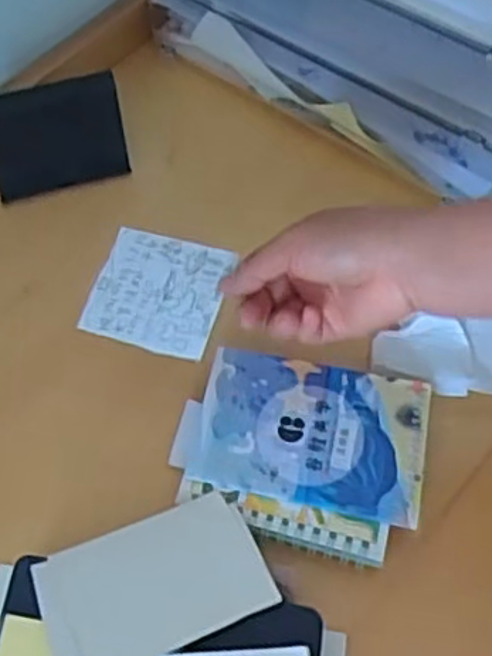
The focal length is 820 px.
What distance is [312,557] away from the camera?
454 millimetres

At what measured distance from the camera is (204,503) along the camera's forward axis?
0.455 metres

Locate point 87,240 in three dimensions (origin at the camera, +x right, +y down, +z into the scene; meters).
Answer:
(-0.113, -0.063, 0.572)

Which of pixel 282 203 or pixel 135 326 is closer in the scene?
pixel 135 326

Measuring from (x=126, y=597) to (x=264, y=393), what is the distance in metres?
0.139

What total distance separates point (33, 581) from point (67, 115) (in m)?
0.307

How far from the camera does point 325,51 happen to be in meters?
0.543

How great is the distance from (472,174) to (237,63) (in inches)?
7.53

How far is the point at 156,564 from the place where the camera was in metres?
0.423

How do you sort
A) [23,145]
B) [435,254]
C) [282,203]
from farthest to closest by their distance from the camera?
[282,203] > [23,145] > [435,254]

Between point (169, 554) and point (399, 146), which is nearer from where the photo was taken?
point (169, 554)

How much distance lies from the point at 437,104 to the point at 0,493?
1.169 feet

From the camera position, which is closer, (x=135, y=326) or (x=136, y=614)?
(x=136, y=614)

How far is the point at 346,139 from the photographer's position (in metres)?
0.590

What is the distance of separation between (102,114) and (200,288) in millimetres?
183

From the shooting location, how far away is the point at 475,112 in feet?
1.662

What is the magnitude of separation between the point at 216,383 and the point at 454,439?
141 mm

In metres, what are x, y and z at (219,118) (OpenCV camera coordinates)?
(-0.021, -0.163, 0.628)

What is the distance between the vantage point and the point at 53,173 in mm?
578

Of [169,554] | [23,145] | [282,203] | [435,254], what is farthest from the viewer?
[282,203]

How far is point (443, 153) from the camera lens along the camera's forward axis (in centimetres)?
56.0

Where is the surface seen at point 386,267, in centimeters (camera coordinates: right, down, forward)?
(6.6, -3.0, 39.7)

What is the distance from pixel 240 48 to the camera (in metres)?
0.588
